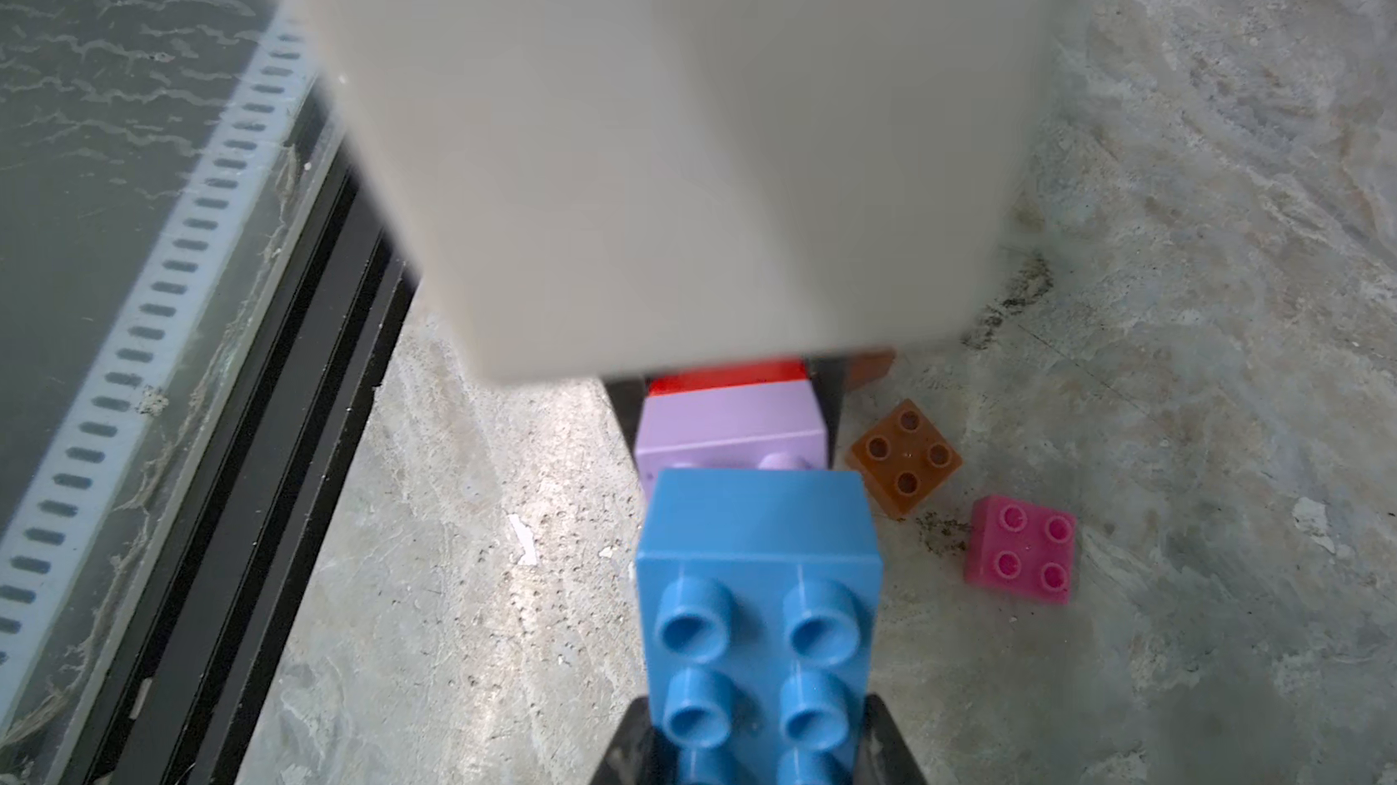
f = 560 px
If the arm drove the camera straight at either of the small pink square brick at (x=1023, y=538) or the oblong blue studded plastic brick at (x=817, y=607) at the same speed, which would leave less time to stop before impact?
the oblong blue studded plastic brick
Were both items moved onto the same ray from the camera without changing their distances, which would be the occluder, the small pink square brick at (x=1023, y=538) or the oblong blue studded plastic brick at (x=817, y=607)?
the oblong blue studded plastic brick
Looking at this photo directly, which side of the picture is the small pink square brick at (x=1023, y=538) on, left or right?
right
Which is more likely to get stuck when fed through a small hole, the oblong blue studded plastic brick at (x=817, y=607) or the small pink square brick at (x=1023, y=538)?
the small pink square brick
